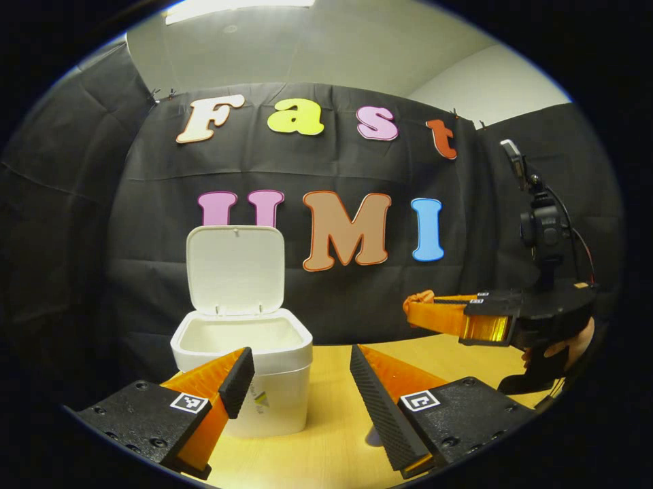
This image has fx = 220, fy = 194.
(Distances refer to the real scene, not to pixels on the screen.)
A straight line from the spot at (183, 348) to the spot at (138, 266) would be 64 cm long.
The depth of the spot at (309, 335) is 29 cm.
The spot at (458, 145) has a depth from the camera of 79 cm.
